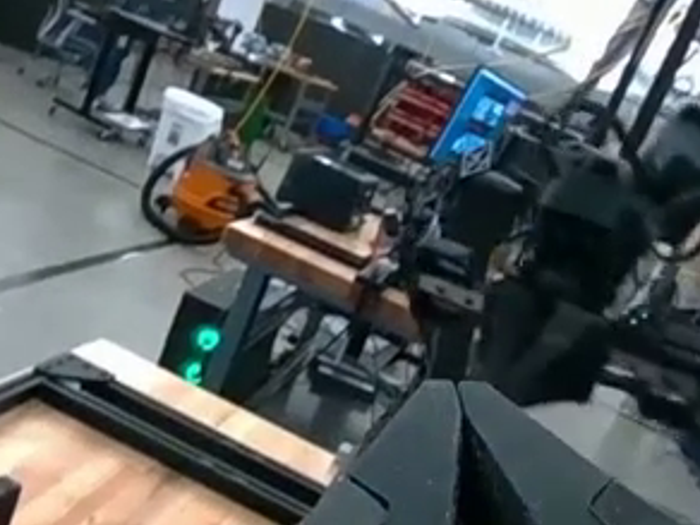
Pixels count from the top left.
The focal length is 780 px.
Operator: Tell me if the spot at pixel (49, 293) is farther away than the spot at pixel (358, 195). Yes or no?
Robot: yes
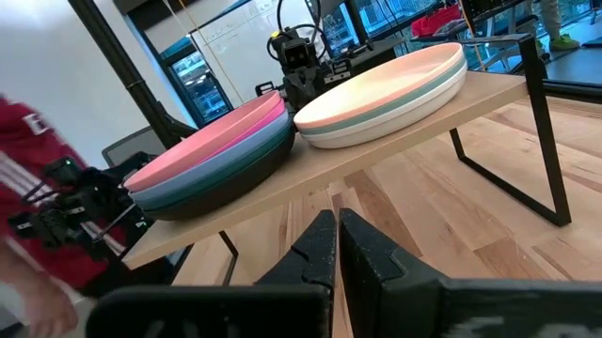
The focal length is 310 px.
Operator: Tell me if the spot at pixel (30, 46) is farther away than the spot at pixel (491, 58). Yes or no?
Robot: no
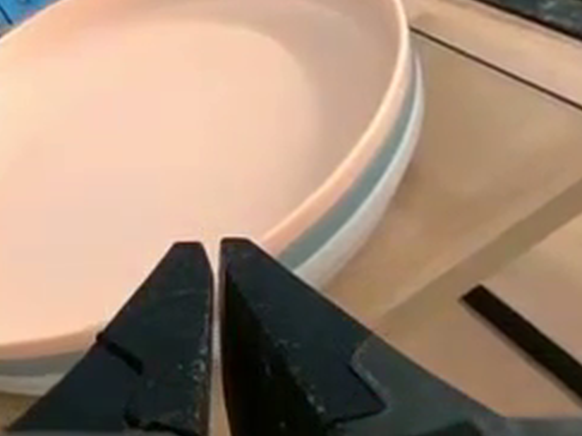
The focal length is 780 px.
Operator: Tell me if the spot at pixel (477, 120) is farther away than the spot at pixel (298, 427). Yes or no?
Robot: yes
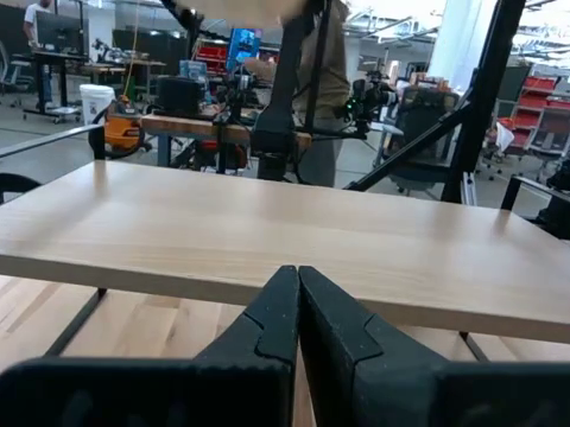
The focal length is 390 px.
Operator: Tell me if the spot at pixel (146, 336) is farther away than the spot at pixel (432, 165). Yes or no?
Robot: no
